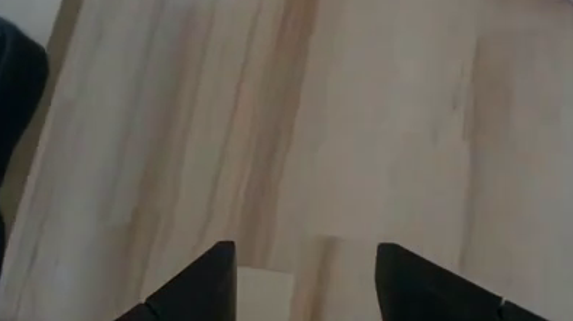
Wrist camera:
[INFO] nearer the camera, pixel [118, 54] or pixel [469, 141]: pixel [469, 141]
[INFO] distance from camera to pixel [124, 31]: 0.419 m
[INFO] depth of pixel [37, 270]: 0.363 m
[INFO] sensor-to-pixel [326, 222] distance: 0.295 m
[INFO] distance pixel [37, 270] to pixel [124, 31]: 0.219 m
